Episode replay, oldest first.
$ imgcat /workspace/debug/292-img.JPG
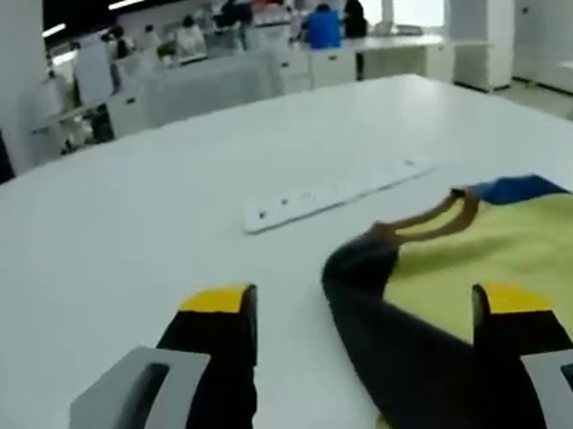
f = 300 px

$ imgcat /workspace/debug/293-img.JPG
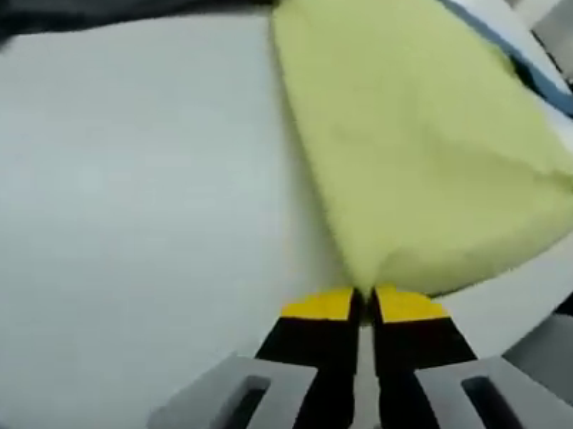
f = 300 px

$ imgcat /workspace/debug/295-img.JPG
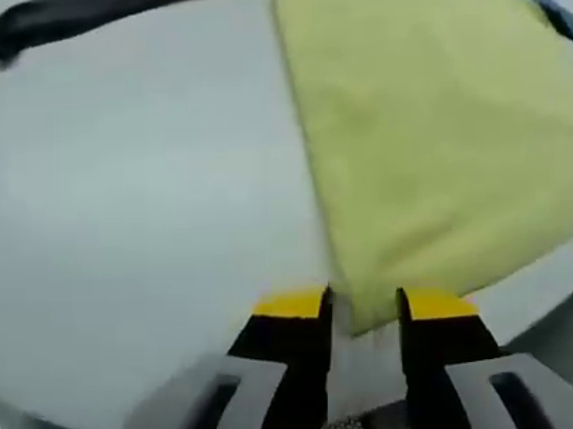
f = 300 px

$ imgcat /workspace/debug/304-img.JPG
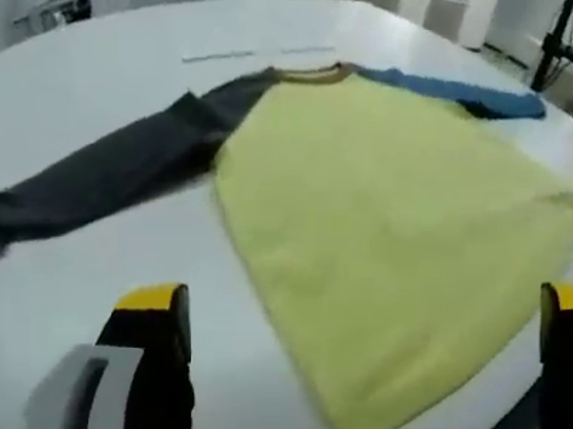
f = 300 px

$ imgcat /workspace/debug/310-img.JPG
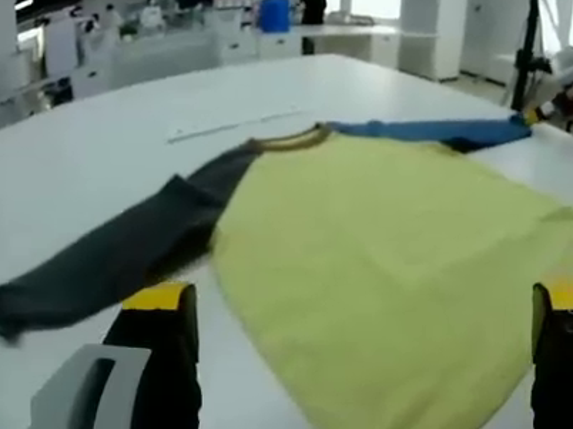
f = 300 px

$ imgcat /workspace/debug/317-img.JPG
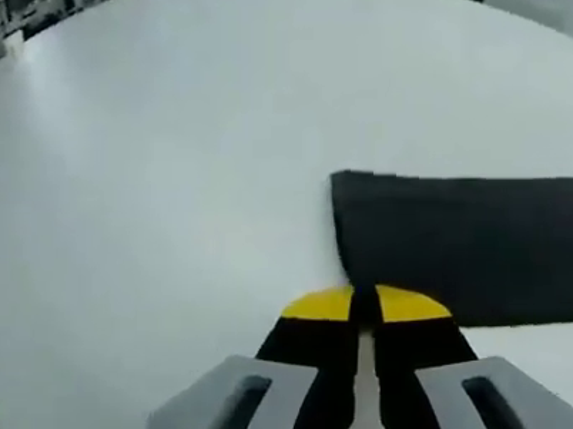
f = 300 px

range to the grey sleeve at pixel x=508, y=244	131 millimetres.
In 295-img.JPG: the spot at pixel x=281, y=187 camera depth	146 millimetres.
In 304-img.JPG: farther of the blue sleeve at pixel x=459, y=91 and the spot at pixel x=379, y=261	The blue sleeve at pixel x=459, y=91.
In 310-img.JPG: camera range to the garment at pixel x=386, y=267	245 millimetres.
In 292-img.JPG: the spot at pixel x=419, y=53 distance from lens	2383 millimetres.
